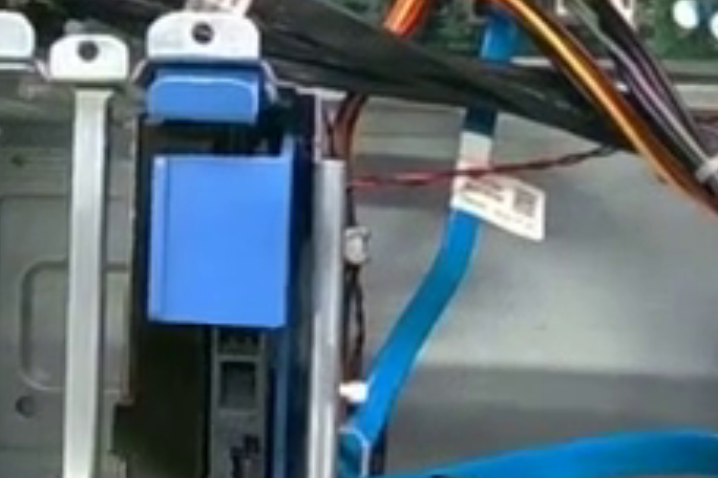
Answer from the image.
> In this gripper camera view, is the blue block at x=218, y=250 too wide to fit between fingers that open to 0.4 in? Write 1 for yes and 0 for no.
1
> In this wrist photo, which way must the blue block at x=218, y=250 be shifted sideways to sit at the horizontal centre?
Right.
